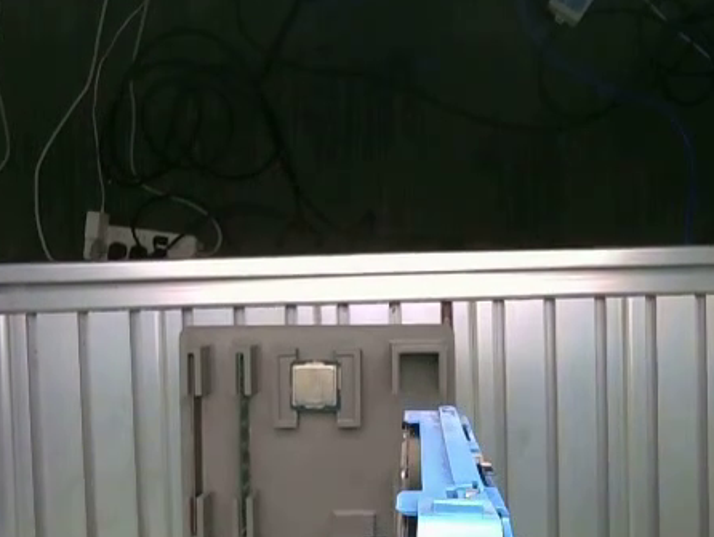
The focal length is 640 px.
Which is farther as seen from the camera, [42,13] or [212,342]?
[42,13]

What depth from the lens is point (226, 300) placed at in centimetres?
49.6

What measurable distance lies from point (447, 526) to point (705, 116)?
4.726 feet

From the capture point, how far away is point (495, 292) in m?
0.48

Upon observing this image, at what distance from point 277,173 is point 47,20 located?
58.0cm

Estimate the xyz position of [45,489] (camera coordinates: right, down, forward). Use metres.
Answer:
(-0.241, 0.172, 0.497)

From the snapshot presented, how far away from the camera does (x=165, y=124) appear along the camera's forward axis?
54.61 inches

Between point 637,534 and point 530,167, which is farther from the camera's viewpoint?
point 530,167

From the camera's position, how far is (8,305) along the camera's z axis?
19.94 inches

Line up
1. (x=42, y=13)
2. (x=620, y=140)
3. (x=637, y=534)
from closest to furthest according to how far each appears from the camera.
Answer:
(x=637, y=534) < (x=620, y=140) < (x=42, y=13)

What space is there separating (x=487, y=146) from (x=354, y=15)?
38.9 centimetres

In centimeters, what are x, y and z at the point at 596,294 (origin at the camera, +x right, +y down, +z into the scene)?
(18.6, 2.0, 47.8)

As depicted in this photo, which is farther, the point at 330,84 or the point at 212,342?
the point at 330,84

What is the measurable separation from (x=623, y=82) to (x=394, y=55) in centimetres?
48.7

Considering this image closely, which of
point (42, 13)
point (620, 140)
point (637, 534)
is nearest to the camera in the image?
point (637, 534)

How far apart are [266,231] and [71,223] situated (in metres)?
0.41

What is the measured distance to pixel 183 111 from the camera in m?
1.39

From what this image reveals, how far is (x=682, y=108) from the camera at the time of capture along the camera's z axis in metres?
1.31

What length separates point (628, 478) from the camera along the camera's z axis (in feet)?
1.53

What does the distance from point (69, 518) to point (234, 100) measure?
1.04 meters

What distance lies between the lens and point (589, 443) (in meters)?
0.47

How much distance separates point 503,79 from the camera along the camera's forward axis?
1.34 m

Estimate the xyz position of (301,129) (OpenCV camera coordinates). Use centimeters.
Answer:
(-11.2, -28.9, 136.6)
